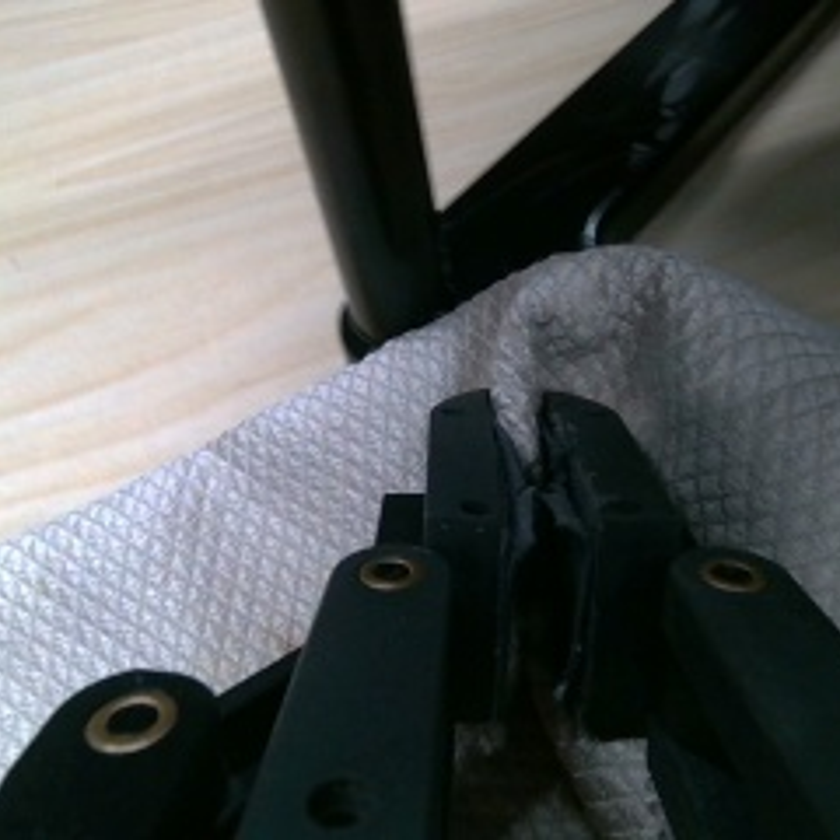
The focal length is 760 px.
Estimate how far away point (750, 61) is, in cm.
16.6
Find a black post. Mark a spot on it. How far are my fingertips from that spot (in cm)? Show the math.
Where the fingertips would meet: at (517, 470), depth: about 11.4 cm
Black post: at (323, 57), depth: about 8.9 cm
Forward = object depth - fingertip depth = 8.9 - 11.4 = -2.5 cm
Right of the fingertips: about -2.5 cm
Down from the fingertips: about -5.0 cm
Straight-line distance = sqrt(forward^2 + right^2 + down^2) = sqrt((-2.5)^2 + (-2.5)^2 + (-5.0)^2) = 6.1 cm
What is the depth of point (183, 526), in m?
0.105
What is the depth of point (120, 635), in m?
0.097
